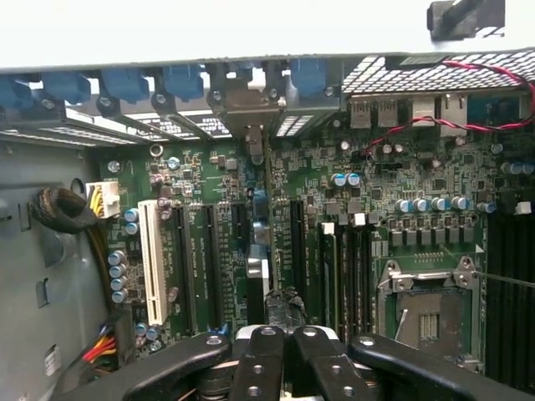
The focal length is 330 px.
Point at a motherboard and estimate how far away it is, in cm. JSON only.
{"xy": [374, 231], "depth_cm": 23.4}
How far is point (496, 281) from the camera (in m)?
0.24
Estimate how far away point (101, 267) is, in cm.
22.9
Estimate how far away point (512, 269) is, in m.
0.24
